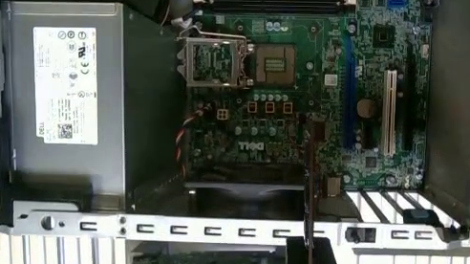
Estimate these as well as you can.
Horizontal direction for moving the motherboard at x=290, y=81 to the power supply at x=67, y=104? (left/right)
left

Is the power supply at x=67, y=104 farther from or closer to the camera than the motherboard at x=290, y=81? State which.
closer

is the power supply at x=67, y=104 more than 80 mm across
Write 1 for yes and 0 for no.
1

